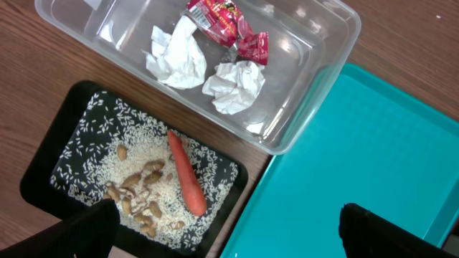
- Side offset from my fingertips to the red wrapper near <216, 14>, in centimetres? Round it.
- 2 centimetres left
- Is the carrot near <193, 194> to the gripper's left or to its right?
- Left
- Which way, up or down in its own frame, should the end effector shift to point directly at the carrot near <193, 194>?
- Down
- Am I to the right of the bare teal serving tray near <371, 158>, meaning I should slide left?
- No
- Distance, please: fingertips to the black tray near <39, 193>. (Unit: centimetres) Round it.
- 38 centimetres
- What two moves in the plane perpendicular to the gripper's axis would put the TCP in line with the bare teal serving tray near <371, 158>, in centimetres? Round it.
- 22 centimetres right; 13 centimetres down
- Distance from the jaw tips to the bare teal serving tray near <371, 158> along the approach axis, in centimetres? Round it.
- 24 centimetres
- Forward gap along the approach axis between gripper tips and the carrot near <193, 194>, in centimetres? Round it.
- 18 centimetres
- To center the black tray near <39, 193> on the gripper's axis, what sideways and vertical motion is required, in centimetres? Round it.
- 29 centimetres left; 16 centimetres down
